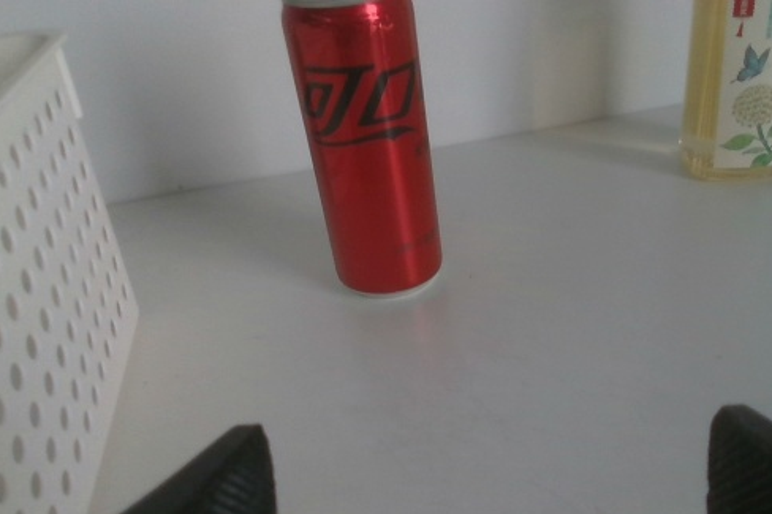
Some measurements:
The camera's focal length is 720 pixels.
left shift needed to align gripper with the red can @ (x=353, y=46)?
=> yep
How far is the fingertip position from the white perforated dustbin (cm)? Reply in plain English.
=> The white perforated dustbin lies roughly 21.0 cm from the fingertips.
how far is the hand from the bottle @ (x=750, y=34) at the finger tips
(in cm) Reply in plain English.
=> Straight-line range from the fingertips to the bottle @ (x=750, y=34): 35.3 cm.
